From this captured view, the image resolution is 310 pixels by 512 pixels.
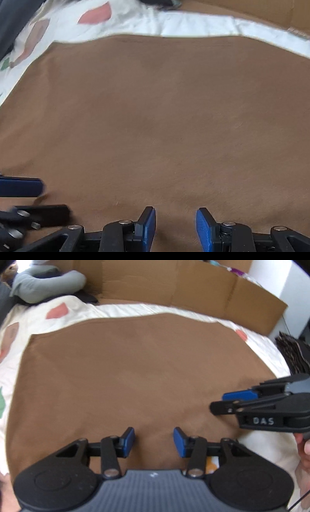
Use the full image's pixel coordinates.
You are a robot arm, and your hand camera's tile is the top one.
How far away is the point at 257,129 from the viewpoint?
209 mm

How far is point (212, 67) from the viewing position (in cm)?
29.0

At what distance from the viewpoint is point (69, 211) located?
0.185 metres

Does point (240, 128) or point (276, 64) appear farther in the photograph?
point (276, 64)

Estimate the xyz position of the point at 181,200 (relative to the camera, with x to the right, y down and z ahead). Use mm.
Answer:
(21, 59, 180)

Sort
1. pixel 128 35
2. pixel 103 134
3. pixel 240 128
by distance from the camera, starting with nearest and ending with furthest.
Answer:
pixel 240 128, pixel 103 134, pixel 128 35

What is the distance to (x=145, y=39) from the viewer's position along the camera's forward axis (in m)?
0.370

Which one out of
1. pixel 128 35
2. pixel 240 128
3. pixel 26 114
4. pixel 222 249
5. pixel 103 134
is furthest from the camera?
pixel 128 35

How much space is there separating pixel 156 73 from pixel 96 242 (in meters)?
0.248

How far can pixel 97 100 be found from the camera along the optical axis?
293 millimetres

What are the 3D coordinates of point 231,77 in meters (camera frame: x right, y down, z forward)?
(0.089, -0.059, 0.268)

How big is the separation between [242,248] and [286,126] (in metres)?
0.171

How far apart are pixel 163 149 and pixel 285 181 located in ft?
0.371

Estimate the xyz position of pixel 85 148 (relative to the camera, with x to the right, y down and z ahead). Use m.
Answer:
(-0.073, 0.022, 0.242)

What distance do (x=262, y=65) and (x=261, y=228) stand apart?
0.673ft

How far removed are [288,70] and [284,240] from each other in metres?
0.250

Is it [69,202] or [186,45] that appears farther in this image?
[186,45]

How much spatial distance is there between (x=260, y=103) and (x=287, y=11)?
0.997ft

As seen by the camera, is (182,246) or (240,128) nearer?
(182,246)

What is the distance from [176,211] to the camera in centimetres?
17.4

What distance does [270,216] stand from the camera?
5.98 inches

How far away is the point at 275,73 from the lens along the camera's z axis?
25.7 cm

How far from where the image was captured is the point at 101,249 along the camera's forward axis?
7.1 centimetres
